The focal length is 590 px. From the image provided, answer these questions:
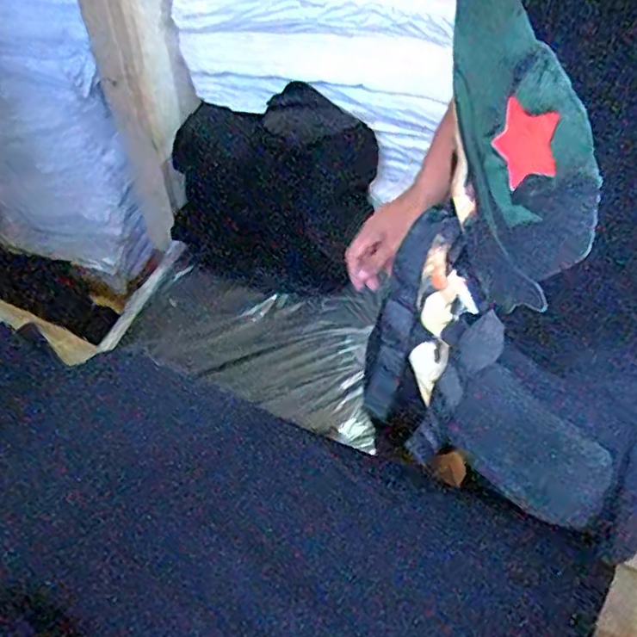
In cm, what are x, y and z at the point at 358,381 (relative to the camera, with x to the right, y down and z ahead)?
(9.3, 14.7, 137.4)

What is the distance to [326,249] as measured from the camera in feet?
4.955

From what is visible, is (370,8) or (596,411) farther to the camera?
(370,8)

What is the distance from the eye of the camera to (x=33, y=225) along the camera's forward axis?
163.2 centimetres

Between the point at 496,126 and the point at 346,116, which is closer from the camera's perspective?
the point at 496,126

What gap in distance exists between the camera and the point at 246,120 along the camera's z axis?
149.3 centimetres

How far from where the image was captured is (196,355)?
1.415 m

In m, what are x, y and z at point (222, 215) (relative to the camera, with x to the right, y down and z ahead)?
(-0.248, -0.266, 1.534)

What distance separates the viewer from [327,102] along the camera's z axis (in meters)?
1.449

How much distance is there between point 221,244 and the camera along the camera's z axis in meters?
1.534

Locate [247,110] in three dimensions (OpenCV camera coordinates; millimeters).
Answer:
(-179, -523, 1491)

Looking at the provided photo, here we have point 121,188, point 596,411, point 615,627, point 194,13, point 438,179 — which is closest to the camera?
point 596,411

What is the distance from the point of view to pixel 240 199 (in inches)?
59.76

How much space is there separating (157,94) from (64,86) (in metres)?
0.266

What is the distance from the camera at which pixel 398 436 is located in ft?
2.085

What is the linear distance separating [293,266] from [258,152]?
0.297m

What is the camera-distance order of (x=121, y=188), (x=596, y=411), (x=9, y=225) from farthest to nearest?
(x=121, y=188)
(x=9, y=225)
(x=596, y=411)

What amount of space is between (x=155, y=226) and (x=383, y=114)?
2.802ft

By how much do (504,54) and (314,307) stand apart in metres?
1.204

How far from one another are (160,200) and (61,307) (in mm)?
450

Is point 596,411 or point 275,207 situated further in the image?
point 275,207

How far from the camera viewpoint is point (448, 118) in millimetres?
626

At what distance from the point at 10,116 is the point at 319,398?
1.009 m
